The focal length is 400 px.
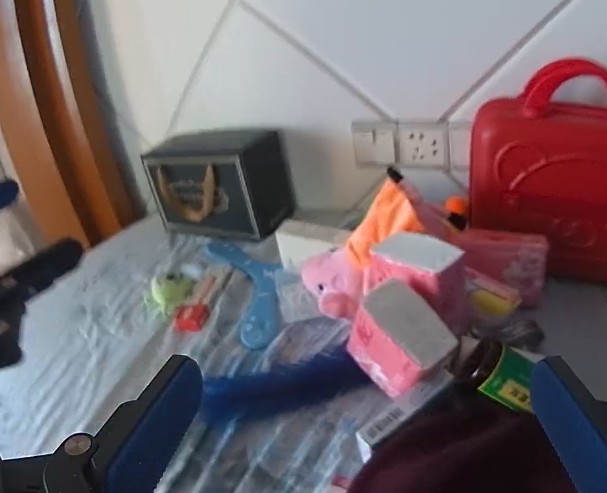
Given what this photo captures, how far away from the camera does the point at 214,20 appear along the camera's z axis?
648 millimetres

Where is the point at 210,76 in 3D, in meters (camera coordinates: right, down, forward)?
(-0.192, -0.328, 0.719)

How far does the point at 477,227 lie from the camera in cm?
49.7

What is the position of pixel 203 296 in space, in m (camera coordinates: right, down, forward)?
(-0.153, 0.075, 0.591)

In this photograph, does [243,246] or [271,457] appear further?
[243,246]

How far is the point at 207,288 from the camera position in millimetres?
605

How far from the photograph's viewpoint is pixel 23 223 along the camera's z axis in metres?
1.33

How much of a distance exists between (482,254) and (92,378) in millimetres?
568

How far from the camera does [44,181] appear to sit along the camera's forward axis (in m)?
0.93

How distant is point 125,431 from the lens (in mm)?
77

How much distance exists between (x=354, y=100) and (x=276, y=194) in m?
0.22

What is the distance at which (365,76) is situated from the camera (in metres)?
0.60

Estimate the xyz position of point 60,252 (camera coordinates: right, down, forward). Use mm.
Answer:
(-122, 3, 172)

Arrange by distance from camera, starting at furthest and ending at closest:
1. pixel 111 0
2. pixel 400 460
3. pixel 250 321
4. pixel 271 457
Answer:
pixel 111 0 → pixel 250 321 → pixel 271 457 → pixel 400 460

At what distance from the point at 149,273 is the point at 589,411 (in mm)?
745

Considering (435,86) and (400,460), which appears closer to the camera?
(400,460)

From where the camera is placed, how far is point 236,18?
2.063ft

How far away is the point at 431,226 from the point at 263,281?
0.938 feet

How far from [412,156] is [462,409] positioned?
44.1cm

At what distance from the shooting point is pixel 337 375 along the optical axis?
0.44 m

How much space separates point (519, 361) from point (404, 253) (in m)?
0.15

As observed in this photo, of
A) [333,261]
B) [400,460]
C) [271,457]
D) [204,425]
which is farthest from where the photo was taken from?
[333,261]

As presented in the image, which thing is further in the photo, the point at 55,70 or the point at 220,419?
the point at 55,70
